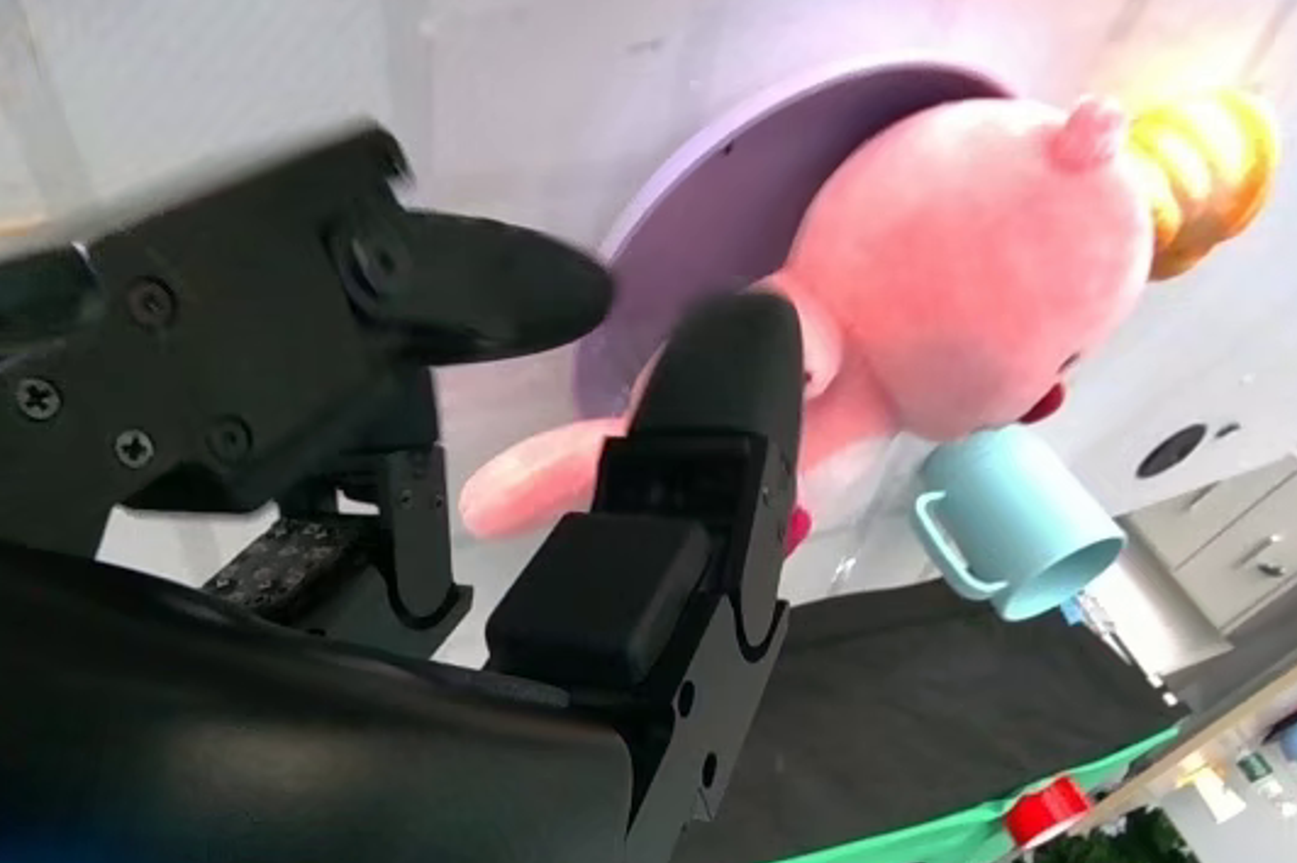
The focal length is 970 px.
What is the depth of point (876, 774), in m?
0.979
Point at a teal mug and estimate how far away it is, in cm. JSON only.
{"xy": [1017, 535], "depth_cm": 48.8}
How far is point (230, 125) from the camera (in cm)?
24.3
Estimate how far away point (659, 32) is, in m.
0.277
